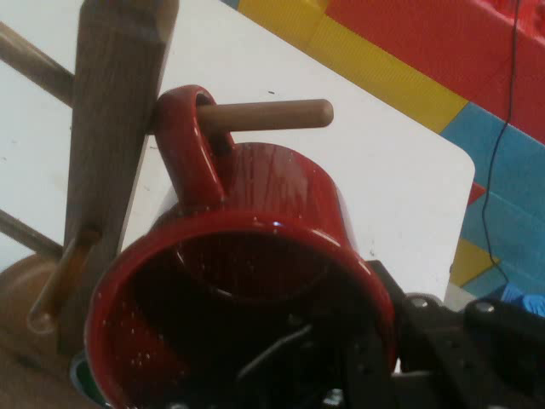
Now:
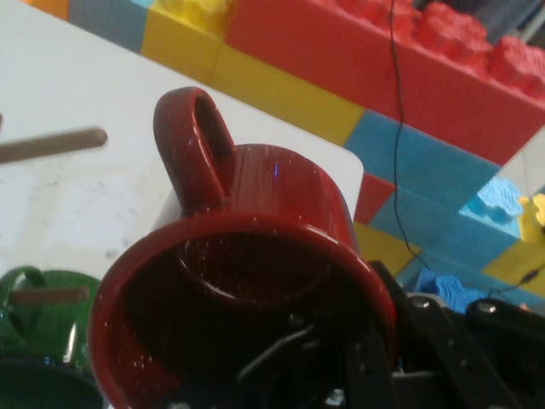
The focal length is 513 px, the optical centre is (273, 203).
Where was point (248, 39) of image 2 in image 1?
[352, 13]
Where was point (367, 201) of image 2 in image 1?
hidden
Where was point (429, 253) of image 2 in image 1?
[507, 265]
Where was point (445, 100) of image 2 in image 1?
out of view
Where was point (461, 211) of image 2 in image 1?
out of view
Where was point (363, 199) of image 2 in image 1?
hidden
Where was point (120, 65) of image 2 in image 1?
[226, 26]
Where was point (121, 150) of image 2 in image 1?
hidden
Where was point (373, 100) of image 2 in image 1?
[479, 94]
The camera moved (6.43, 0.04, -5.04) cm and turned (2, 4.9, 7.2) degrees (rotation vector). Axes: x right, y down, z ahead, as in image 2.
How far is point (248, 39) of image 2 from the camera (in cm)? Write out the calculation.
In image 1: (352, 13)
Lens distortion: small
Corrected for the turn = (352, 13) rotated by (-2, -4.9, -7.2) degrees = (284, 29)
Disparity in x = 284 - 248 = 36 px
Pixels from centre = 284 - 273 = 11 px
Depth = (focal length * move right - pixels from centre * move ahead) / disparity = (513 * 6.43 - 11 * (-5.04)) / 36 = (3298.59 - (-55.44)) / 36 = 3354.03 / 36 = 93.2 cm
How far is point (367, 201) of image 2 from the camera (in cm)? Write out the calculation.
In image 1: hidden, so can't triangulate
Estimated depth ≈ 118.9 cm
